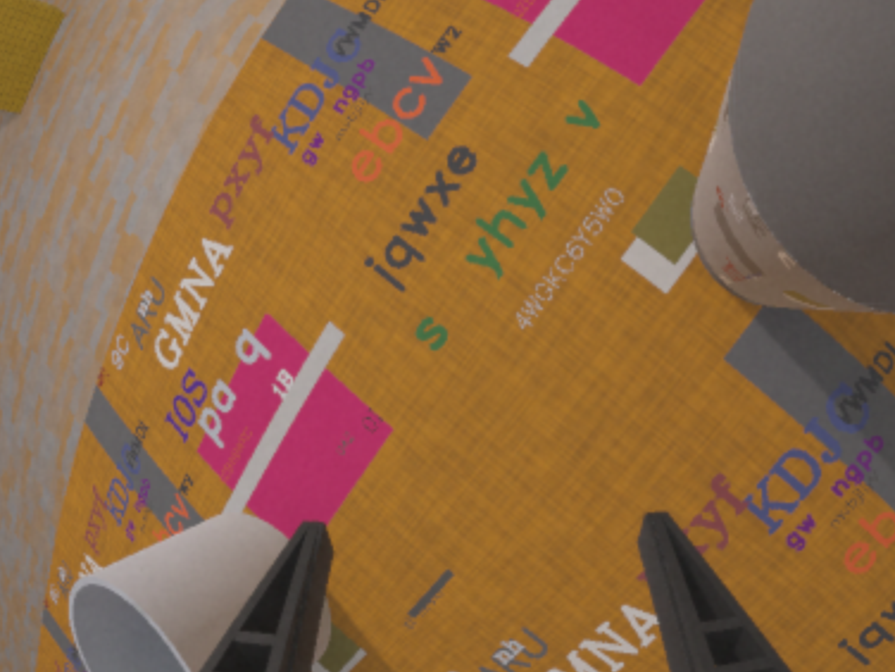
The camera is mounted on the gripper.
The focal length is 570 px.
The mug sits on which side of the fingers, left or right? left
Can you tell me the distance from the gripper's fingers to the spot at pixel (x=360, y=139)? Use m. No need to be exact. 0.16 m
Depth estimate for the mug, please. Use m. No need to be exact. 0.17 m
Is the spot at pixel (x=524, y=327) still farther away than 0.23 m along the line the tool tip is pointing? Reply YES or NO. NO
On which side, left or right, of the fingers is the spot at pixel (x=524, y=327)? right
